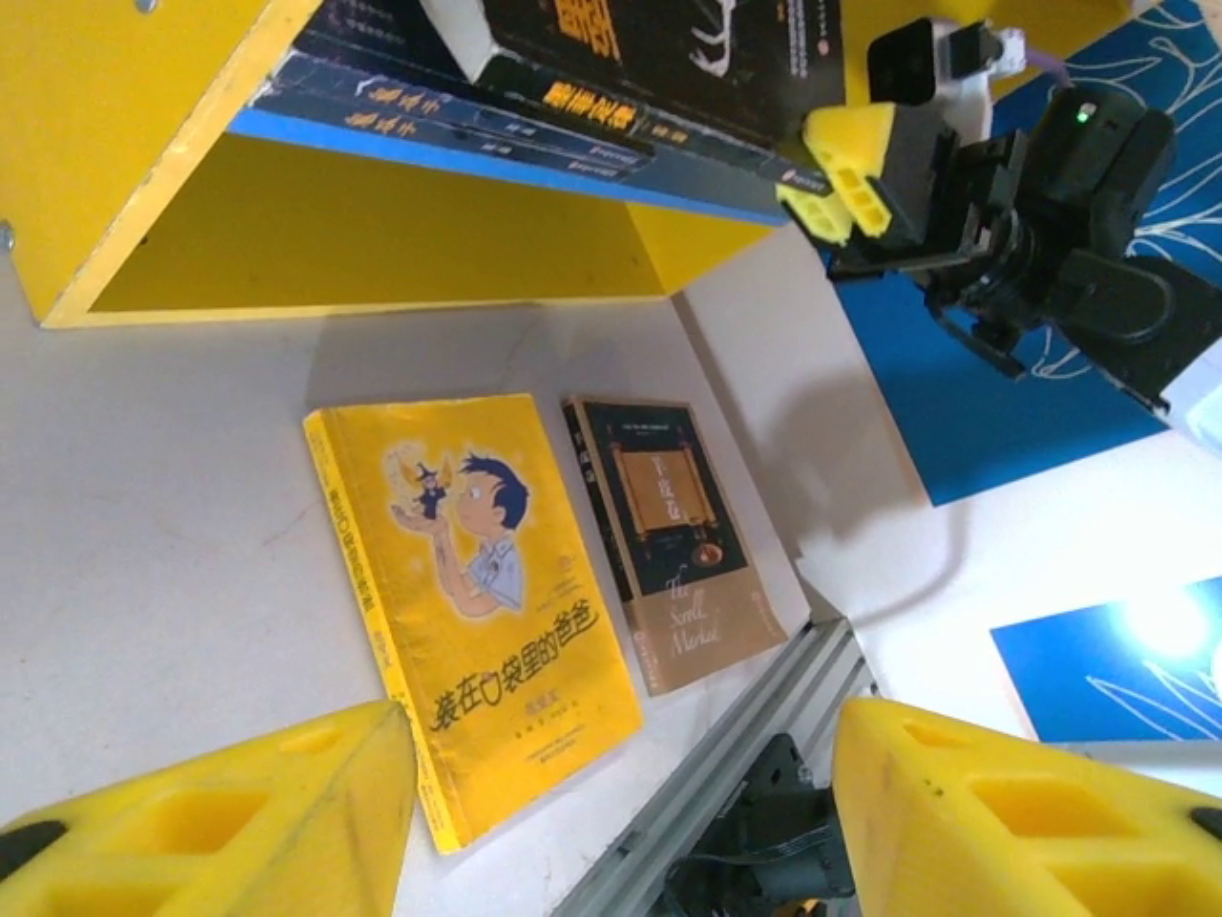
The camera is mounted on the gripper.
First claim: the dark book at 711,77 is not nearer the camera than the brown book at 690,583. Second claim: the brown book at 690,583 is not nearer the camera than the dark book at 711,77. Which is accurate, the first claim or the second claim?
=> The second claim.
If a fog effect that thickens with distance were added to this image, which of the dark book at 711,77 or the brown book at 690,583 would stay more clearly visible?
=> The dark book.
Poking the yellow book at 485,619 so it drifts away from the brown book at 690,583: right or left side, as the camera sees it?
=> Right.
Which direction, left or right in the image, do you nudge the yellow book at 485,619 to move it farther from the brown book at 690,583?
=> Left.
